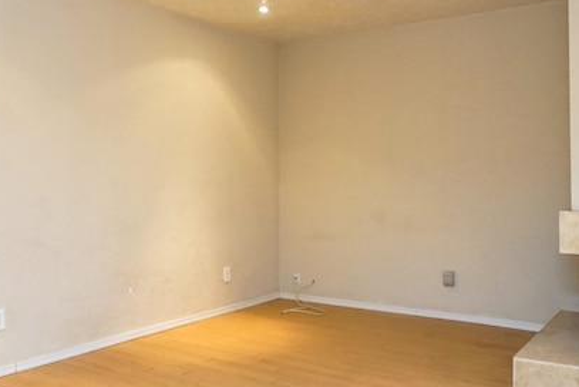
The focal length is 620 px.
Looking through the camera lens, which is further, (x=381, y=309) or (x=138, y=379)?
(x=381, y=309)

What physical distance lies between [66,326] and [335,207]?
2.67 meters

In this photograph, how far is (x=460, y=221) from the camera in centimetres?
516

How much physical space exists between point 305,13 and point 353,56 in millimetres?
861

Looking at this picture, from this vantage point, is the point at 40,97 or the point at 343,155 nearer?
the point at 40,97

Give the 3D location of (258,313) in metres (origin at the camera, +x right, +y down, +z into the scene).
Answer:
(-0.27, 1.02, 5.31)

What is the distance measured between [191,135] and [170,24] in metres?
0.89

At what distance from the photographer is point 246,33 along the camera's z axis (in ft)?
18.0

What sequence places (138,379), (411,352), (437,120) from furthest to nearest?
(437,120) > (411,352) > (138,379)

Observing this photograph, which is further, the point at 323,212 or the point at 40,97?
the point at 323,212

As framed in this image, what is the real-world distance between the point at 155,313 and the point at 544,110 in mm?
3313

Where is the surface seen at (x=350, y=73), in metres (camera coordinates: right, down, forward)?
(0.55, -1.09, 5.59)

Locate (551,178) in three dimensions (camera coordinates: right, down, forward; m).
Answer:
(1.97, -0.12, 4.79)

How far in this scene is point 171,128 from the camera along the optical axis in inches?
187

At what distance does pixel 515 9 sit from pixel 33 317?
4.12 m

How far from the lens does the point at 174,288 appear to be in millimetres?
4779

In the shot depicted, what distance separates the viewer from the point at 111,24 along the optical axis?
4190 mm

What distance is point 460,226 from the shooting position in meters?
5.16

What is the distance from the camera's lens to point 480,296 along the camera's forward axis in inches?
200

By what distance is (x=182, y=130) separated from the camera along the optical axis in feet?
16.0

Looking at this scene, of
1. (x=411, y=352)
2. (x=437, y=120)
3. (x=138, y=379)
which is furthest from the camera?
(x=437, y=120)

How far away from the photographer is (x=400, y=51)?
5333 mm

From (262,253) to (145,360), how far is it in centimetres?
208
